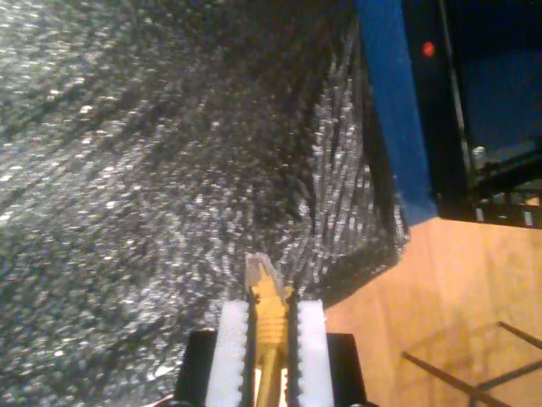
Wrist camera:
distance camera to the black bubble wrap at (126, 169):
30 cm
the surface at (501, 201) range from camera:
40 cm
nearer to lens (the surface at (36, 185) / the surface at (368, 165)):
the surface at (36, 185)
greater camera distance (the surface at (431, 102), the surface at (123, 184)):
the surface at (431, 102)
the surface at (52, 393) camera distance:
28 cm
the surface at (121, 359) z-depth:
30 cm
